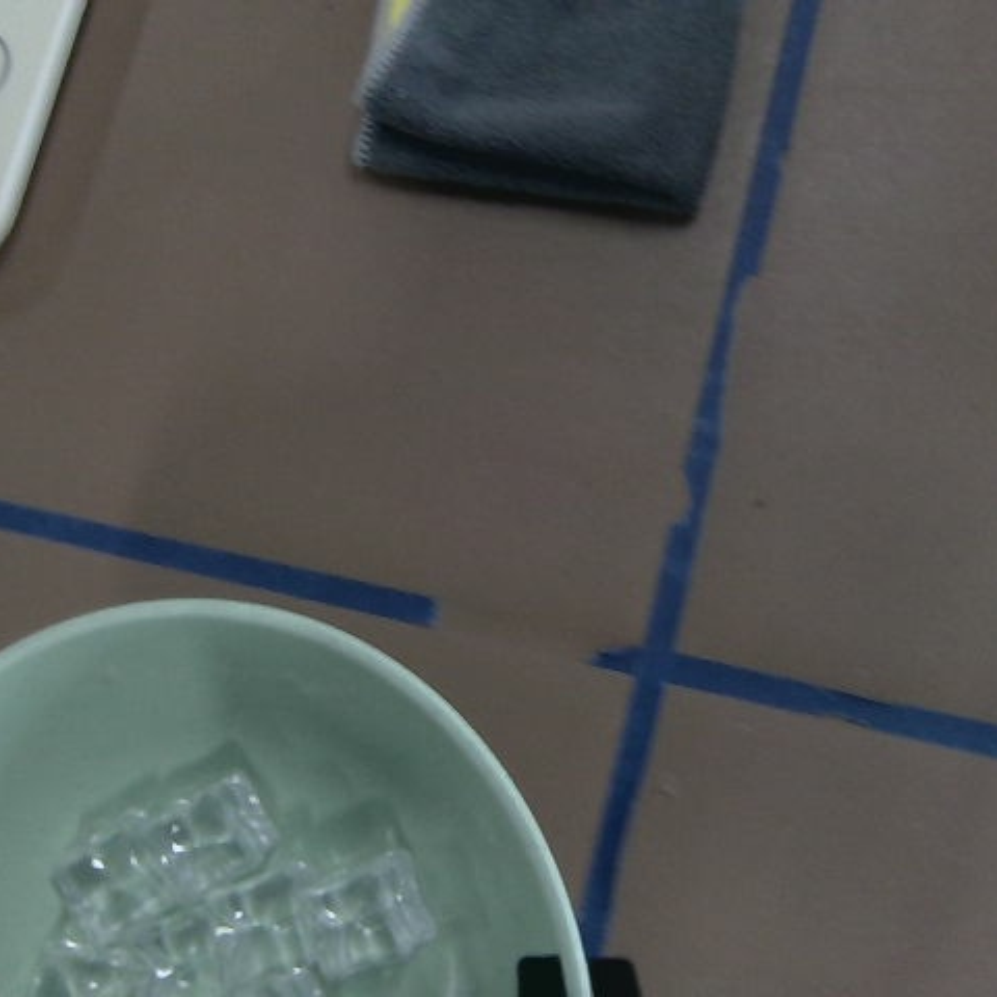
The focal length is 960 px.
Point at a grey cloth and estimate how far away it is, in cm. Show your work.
Pixel: (590, 102)
Edge pixels: (372, 62), (724, 110)
Apparent size = √((724 − 372)² + (110 − 62)²) = 355 px
True size ≈ 11.7 cm
Distance from the camera = focal length × true size ÷ apparent size = 960 × 11.7 ÷ 355 = 31.6 cm
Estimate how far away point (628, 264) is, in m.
0.313
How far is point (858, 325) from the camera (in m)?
0.302
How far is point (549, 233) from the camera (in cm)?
31.8
